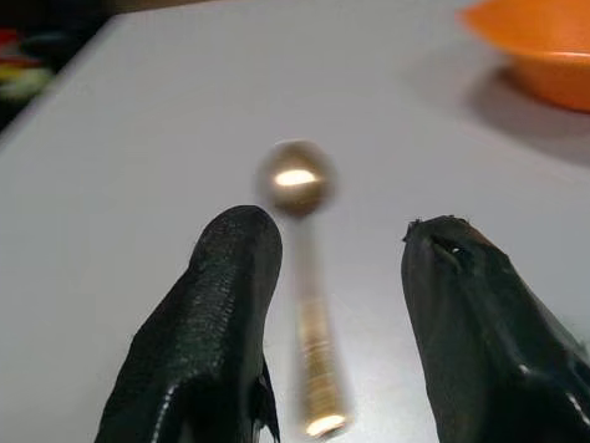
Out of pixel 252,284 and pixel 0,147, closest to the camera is pixel 252,284.
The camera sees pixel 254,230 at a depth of nine centimetres.
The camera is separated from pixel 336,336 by twenty-one centimetres.
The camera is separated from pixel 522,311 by seven centimetres.
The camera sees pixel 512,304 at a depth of seven centimetres.
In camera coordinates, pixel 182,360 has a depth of six centimetres.
